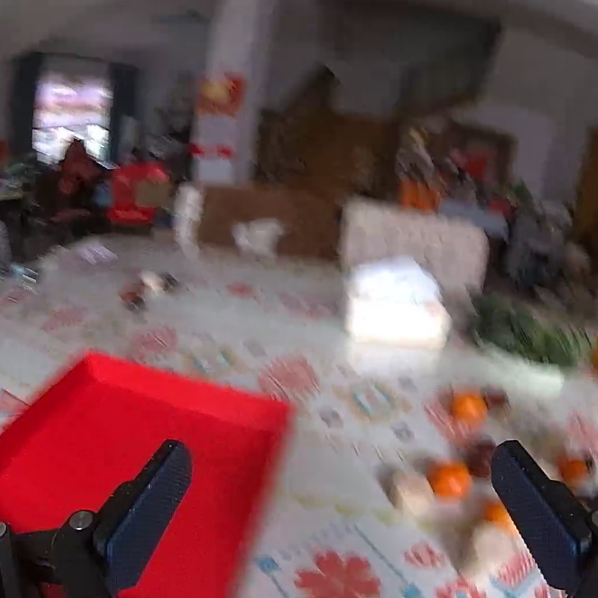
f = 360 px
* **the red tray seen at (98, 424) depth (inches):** 10.5
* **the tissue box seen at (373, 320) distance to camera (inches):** 18.4
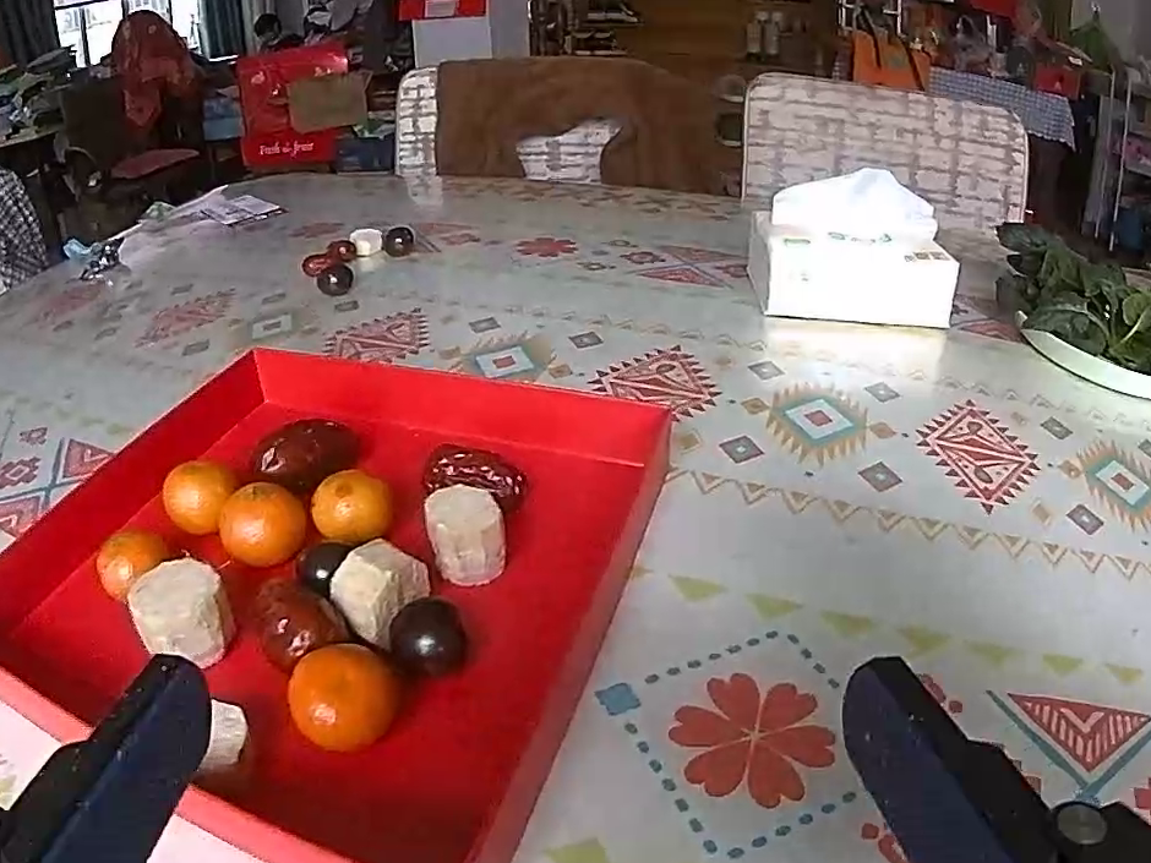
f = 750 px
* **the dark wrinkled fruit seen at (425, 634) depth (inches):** 9.5
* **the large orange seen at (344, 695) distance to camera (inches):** 8.3
